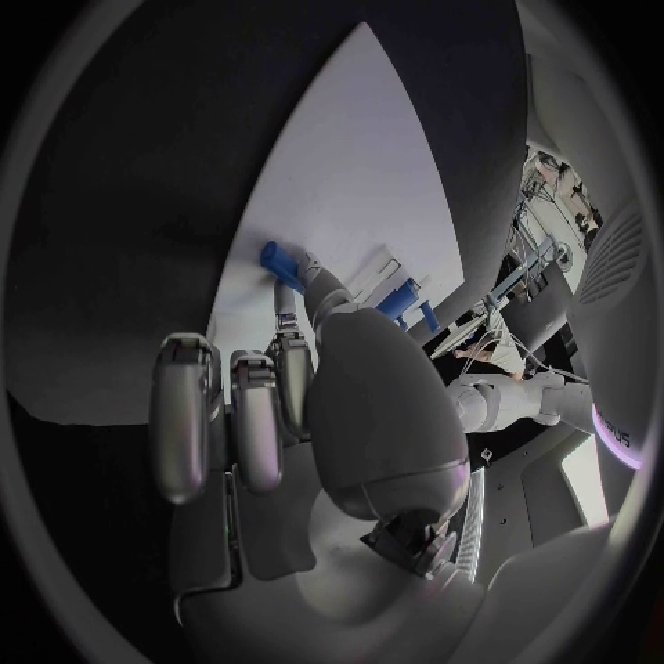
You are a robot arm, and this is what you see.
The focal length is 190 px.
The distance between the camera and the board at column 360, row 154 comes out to 8.6 centimetres.
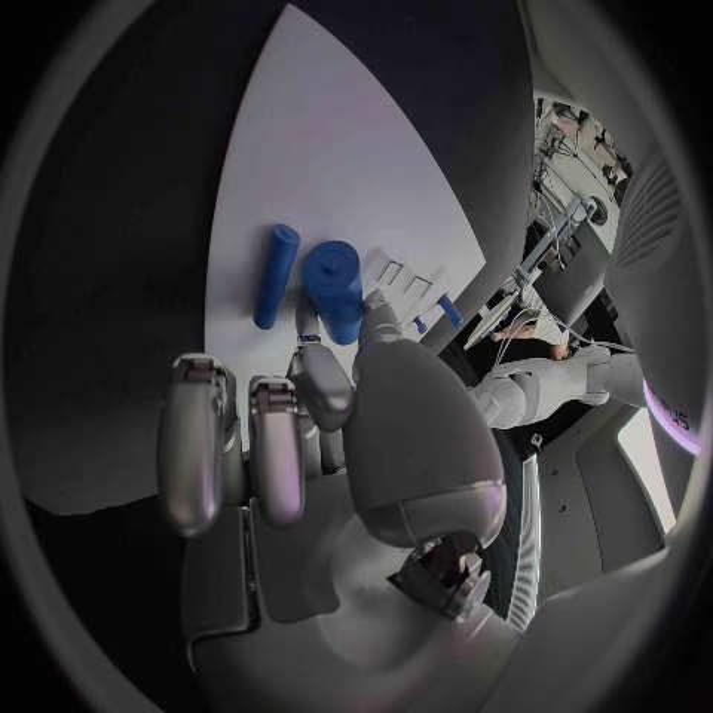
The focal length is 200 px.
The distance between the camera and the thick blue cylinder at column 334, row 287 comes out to 10.4 centimetres.
